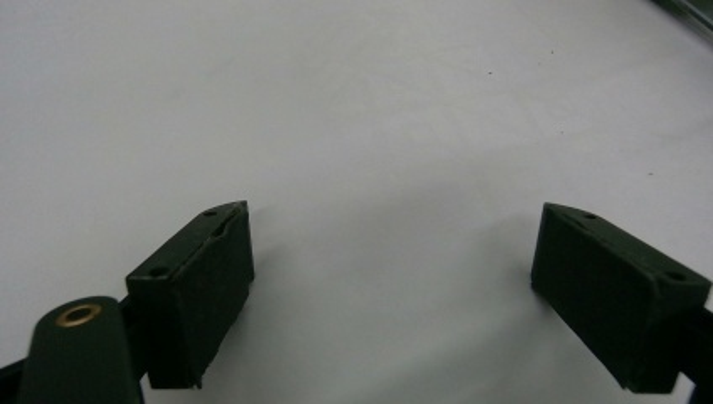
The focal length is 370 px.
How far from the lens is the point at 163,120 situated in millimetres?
155

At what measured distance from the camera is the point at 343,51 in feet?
0.662

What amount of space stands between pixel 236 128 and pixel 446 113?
0.101m

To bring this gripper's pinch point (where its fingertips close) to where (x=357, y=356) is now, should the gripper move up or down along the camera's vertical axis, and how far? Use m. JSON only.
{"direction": "down", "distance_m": 0.043}

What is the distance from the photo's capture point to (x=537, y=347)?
5.00 inches

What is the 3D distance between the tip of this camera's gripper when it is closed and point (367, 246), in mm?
29

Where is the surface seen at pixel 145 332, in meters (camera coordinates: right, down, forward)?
(-0.038, 0.023, 0.064)

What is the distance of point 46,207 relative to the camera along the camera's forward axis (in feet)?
0.437

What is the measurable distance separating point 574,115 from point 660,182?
5.0cm

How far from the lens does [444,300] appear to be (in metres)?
0.133

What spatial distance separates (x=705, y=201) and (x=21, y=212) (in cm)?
28.5

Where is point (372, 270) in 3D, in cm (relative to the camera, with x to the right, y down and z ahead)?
(0.6, 2.5, 13.6)

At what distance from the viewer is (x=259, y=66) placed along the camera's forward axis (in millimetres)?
191

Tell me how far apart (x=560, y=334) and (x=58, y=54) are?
0.773 feet

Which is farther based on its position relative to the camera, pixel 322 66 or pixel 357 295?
pixel 322 66

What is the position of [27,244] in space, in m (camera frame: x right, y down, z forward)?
(-0.116, 0.015, 0.127)

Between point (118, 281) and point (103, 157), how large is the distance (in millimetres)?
53

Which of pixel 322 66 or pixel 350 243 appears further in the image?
pixel 322 66

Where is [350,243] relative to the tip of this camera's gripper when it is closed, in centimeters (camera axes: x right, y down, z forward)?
(-1.2, 0.8, 2.7)

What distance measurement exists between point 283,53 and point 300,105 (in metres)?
0.043

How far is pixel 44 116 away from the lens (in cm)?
14.8

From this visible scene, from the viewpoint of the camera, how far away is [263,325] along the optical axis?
123mm

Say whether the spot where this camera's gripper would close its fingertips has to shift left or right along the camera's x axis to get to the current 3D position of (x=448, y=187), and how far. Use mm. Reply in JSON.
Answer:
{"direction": "right", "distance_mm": 30}

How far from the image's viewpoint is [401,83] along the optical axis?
0.626ft
